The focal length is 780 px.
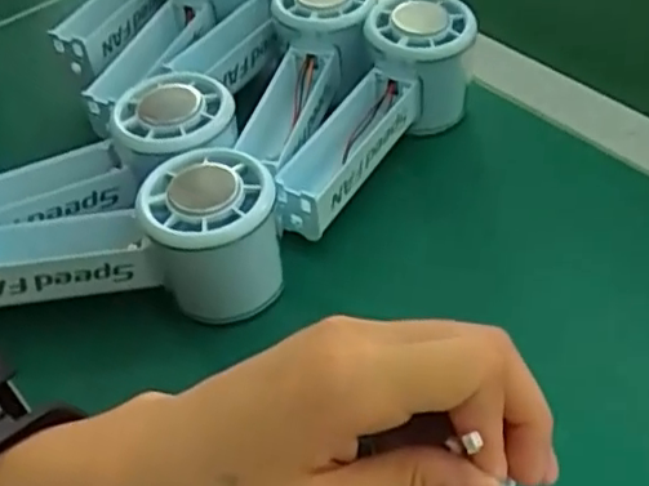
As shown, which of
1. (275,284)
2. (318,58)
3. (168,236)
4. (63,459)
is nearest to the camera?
(63,459)

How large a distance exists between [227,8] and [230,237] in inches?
7.85

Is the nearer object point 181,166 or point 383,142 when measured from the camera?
point 181,166

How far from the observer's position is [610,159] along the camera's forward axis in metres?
0.421

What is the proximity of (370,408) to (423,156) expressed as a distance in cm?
27.3

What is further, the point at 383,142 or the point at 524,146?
the point at 524,146

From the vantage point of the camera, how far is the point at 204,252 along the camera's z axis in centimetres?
32.4

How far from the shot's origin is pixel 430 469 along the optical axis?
0.216 metres

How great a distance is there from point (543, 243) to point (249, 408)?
12.69 inches

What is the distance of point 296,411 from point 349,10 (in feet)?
0.924

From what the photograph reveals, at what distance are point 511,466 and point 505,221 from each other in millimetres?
285

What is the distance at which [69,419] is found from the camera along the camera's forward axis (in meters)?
0.280

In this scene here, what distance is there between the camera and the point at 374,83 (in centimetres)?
40.1

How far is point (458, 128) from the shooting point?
43.5cm

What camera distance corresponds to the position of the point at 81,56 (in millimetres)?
460

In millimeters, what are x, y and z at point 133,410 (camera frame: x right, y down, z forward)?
(-65, 57, 270)

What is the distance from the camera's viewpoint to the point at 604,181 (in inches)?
17.23

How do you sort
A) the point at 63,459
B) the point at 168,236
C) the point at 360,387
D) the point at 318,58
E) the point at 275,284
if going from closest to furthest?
1. the point at 360,387
2. the point at 63,459
3. the point at 168,236
4. the point at 275,284
5. the point at 318,58

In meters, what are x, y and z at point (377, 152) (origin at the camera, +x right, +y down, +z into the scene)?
(0.026, -0.045, 0.388)

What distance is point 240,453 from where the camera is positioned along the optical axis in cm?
21.5

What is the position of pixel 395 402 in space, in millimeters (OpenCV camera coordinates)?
(18, 41, 202)

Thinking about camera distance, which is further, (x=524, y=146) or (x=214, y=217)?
(x=524, y=146)
